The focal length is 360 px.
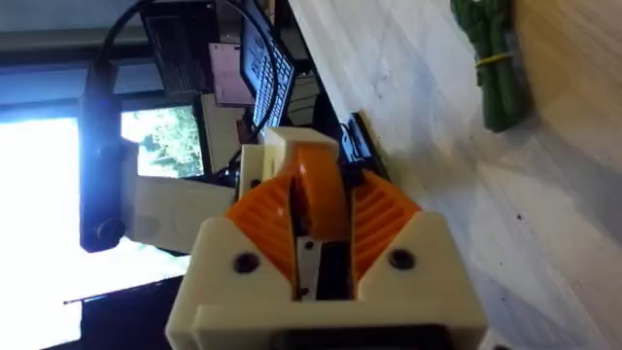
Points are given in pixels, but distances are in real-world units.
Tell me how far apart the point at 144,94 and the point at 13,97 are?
1112 mm

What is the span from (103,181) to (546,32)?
0.34 metres

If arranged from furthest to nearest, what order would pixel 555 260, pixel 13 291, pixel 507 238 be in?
pixel 13 291, pixel 507 238, pixel 555 260

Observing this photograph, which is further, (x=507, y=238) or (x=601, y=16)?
(x=507, y=238)

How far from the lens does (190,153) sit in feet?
12.17

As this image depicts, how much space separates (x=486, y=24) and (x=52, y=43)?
13.558 feet

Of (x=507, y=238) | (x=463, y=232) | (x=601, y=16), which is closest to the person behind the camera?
(x=601, y=16)

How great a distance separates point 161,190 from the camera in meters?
0.29

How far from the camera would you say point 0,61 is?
10.542ft

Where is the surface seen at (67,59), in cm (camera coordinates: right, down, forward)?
(-233.9, -104.3, 335.1)

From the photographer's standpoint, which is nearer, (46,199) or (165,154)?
(46,199)

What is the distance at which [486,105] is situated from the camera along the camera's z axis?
0.25 m

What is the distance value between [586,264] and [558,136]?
0.08 metres

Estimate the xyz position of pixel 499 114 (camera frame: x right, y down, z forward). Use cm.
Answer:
(12.8, -3.9, 24.8)

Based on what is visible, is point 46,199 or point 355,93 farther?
point 46,199

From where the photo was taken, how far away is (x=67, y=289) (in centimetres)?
281.4

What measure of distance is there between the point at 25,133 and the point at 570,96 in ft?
13.22

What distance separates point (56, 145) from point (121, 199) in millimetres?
3672

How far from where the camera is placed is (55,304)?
9.030 feet

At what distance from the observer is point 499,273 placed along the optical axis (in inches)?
11.39

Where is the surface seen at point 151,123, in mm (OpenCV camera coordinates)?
(-1675, -471, 3629)

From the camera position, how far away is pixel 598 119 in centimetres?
20.4

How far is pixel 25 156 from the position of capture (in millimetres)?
3095
